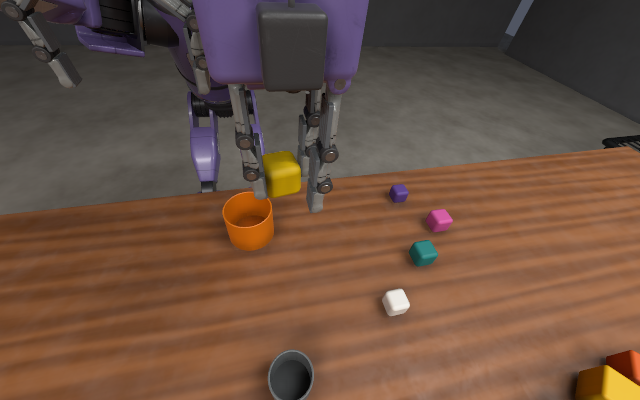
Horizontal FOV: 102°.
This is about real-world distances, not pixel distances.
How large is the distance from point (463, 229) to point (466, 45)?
515.1 centimetres

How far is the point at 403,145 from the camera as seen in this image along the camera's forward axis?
7.570 feet

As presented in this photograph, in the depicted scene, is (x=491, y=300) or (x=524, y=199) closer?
(x=491, y=300)

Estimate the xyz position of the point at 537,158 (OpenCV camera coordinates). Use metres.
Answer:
(0.777, -0.148, 0.932)

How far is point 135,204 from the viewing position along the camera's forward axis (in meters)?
0.656

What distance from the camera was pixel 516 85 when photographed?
346.9 cm

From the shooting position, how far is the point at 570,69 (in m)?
3.517

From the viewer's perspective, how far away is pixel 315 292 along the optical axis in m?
0.536

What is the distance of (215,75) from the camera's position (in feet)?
0.477

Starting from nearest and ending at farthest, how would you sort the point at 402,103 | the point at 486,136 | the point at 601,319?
the point at 601,319
the point at 486,136
the point at 402,103

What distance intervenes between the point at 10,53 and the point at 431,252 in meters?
4.814

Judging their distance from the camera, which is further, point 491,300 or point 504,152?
point 504,152

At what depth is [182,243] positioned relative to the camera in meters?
0.590

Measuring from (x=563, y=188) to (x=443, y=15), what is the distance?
14.522 feet

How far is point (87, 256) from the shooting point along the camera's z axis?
552mm

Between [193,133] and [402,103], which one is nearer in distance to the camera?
[193,133]

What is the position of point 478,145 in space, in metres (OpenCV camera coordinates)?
(1.457, -0.501, 2.399)

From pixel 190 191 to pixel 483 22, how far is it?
5.194 m

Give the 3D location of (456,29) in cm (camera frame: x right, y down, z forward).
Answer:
(222.1, -277.4, 424.6)

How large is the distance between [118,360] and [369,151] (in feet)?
6.705

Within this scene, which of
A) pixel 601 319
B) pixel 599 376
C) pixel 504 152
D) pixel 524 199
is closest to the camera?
pixel 599 376

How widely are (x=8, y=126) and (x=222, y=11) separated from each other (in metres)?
3.149

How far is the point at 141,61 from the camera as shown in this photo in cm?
309.3
